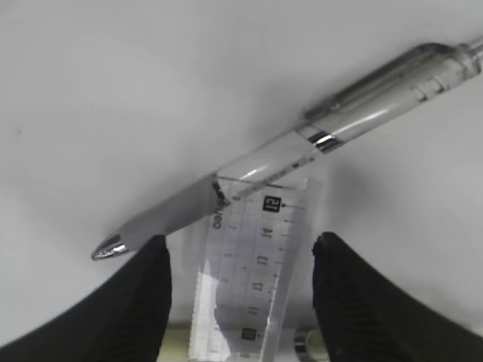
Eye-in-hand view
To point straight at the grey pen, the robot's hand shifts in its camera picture up.
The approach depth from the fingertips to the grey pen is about 1.0 cm.
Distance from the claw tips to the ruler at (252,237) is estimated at 0.8 cm.
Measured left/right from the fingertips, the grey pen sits 5.7 cm right.
